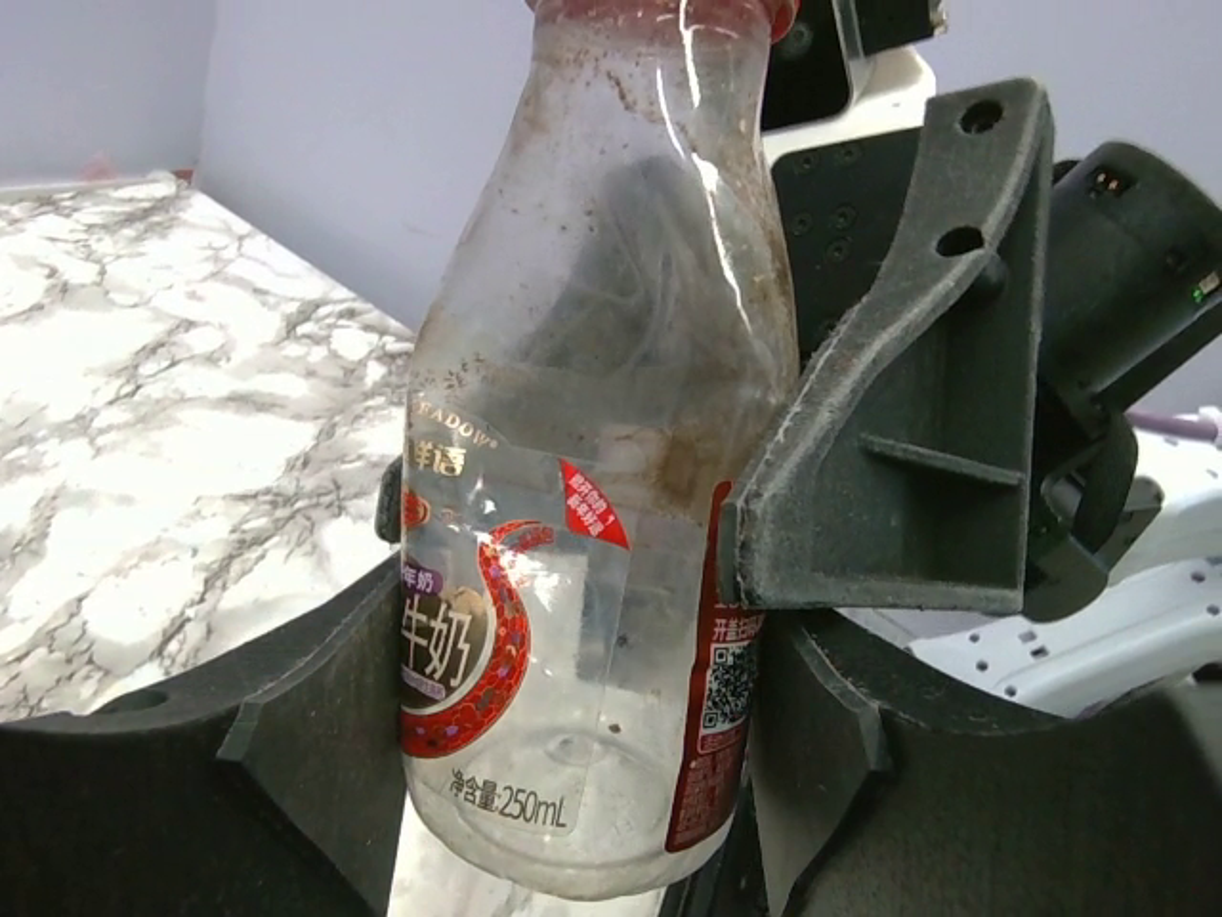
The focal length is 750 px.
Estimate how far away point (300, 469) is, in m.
0.535
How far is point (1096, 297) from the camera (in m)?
0.192
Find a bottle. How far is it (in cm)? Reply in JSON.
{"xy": [604, 363], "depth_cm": 10.7}
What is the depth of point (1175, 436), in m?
0.303
